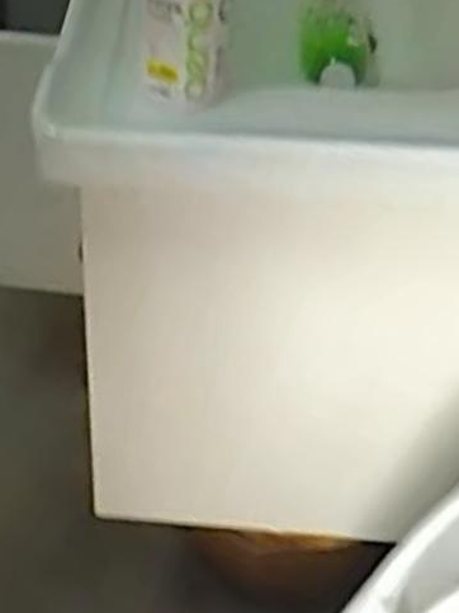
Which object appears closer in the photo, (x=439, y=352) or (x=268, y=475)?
(x=439, y=352)

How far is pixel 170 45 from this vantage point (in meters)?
0.689

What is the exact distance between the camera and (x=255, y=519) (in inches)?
39.93

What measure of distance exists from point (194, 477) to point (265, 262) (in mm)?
313

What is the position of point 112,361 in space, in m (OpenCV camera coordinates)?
(-0.102, 0.047, 0.861)

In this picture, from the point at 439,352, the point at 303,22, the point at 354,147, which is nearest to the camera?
the point at 354,147

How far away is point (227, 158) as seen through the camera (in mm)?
650

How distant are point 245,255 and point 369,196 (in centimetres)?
11.3

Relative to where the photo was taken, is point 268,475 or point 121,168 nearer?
point 121,168

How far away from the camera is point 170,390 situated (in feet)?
2.923

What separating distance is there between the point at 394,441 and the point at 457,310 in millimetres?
187

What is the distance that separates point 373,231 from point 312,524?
0.405 metres

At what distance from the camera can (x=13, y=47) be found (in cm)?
90.6

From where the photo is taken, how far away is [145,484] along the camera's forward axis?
0.984 meters

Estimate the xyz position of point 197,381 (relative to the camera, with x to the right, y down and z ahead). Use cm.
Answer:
(-2.9, 6.5, 88.3)

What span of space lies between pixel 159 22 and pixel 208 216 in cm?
14.0

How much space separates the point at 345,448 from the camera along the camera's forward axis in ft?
3.135

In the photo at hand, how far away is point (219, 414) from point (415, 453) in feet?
0.614

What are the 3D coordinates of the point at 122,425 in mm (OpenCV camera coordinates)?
(-100, 110, 926)

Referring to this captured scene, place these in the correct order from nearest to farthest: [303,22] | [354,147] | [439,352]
[354,147]
[439,352]
[303,22]

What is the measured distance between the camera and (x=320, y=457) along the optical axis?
0.969 metres

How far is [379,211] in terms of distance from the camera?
688 mm
